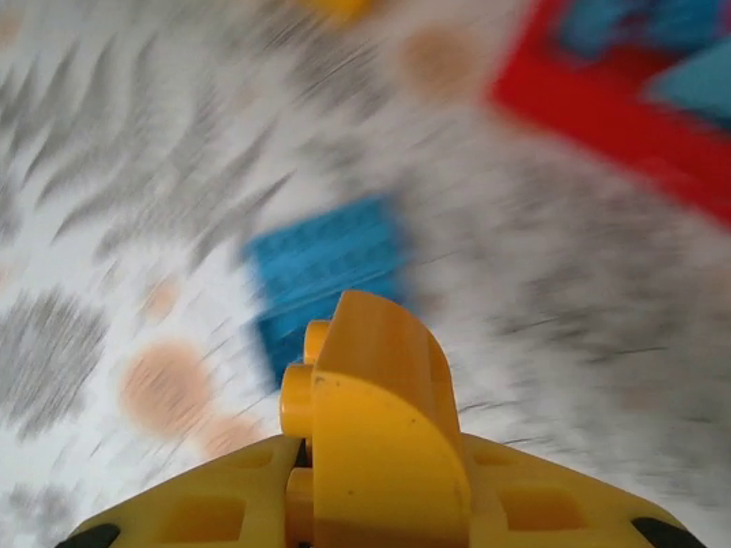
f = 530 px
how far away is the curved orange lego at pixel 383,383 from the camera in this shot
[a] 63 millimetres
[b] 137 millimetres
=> a
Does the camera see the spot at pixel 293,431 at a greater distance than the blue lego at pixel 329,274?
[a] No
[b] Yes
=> a
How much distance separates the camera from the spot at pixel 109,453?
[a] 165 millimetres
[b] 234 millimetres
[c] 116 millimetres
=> b
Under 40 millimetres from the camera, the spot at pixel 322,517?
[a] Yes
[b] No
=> b
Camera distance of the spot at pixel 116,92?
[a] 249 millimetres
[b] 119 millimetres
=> a
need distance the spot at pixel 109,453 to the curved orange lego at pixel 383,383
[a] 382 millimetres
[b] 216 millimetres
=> b
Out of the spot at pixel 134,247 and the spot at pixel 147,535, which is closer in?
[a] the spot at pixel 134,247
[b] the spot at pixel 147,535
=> b
